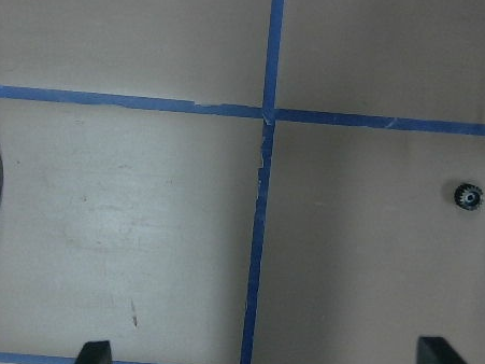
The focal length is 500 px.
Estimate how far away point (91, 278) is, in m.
0.440
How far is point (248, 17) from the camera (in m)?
0.405
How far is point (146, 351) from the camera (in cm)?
45.2
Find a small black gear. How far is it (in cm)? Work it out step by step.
Pixel: (469, 195)
Opposite edges: (454, 197), (482, 197)
Span in pixels = 482 - 454 = 28 px
Real span ≈ 2.4 cm
Depth = focal length * real span / span in pixels = 500 * 2.4 / 28 = 42.9 cm
